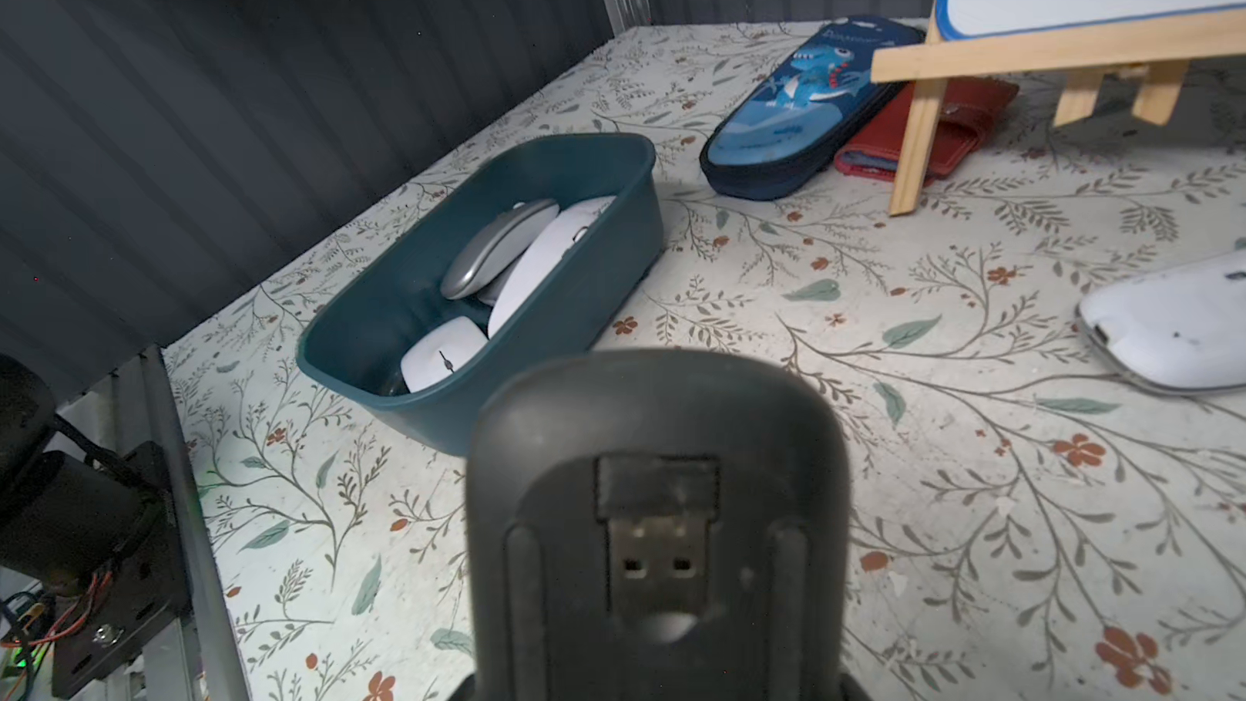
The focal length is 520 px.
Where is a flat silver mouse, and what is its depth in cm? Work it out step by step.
Position in the image: (501, 247)
Endpoints: (445, 297), (544, 199)
Size in pixels = √((544 - 445)² + (297 - 199)²) = 139 px
Real size ≈ 9.9 cm
Depth = focal length · real size / size in pixels = 520 · 9.9 / 139 = 37.0 cm
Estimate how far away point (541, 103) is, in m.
0.668
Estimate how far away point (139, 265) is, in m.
0.522
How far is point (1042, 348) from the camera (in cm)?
24.1
